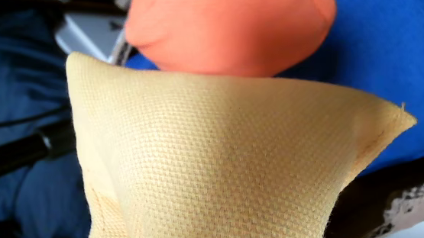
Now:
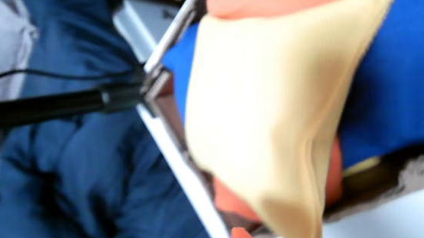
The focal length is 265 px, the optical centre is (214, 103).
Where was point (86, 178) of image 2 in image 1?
[48, 223]
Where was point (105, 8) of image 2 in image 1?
[44, 27]
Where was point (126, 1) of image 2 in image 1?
[67, 17]
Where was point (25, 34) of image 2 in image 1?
out of view
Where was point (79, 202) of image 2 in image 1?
out of view
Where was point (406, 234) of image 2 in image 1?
hidden
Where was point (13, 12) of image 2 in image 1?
out of view
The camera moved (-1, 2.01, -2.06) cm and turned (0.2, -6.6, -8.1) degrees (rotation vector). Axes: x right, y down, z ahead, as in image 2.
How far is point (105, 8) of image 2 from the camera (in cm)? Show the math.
Match in image 1: (44, 27)
Lens distortion: small
Without the rotation = (44, 27) rotated by (-0.2, 6.6, 8.1) degrees = (96, 13)
Shift in x = 96 − 105 = -9 px, too small to triangulate
Depth by eye ≈ 55.5 cm
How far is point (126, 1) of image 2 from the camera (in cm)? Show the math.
Match in image 1: (67, 17)
Lens distortion: small
Without the rotation = (67, 17) rotated by (-0.2, 6.6, 8.1) degrees = (117, 6)
Shift in x = 117 − 126 = -9 px, too small to triangulate
Depth by eye ≈ 56.3 cm
